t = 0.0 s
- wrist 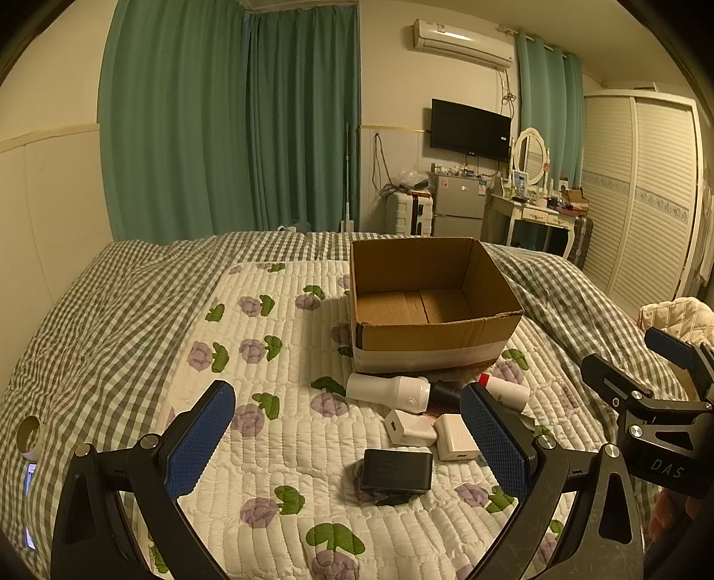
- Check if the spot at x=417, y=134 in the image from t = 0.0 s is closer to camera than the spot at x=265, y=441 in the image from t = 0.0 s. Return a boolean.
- False
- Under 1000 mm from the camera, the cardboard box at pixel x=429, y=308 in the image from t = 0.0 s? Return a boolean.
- True
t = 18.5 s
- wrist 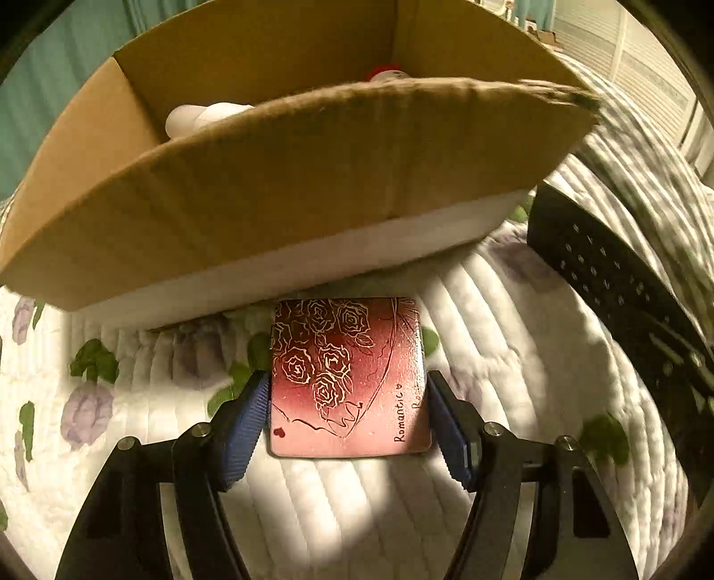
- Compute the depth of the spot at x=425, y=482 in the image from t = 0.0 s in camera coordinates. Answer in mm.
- 201 mm.
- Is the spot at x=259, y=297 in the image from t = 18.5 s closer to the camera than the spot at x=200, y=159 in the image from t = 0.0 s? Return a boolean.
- True
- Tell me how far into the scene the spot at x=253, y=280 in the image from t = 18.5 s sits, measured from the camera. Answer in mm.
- 88 mm.
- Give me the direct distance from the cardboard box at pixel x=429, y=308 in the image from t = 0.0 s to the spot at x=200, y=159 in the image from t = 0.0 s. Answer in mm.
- 1485 mm.
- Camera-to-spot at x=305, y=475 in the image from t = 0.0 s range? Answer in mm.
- 234 mm.
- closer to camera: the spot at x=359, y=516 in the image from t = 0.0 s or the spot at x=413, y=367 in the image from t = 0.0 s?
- The spot at x=359, y=516 in the image from t = 0.0 s.
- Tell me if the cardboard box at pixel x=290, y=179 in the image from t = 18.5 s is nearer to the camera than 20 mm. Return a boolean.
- False
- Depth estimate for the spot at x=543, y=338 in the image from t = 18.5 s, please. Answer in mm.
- 110 mm.
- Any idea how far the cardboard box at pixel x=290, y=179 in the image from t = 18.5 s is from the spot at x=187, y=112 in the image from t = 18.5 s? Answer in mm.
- 173 mm.
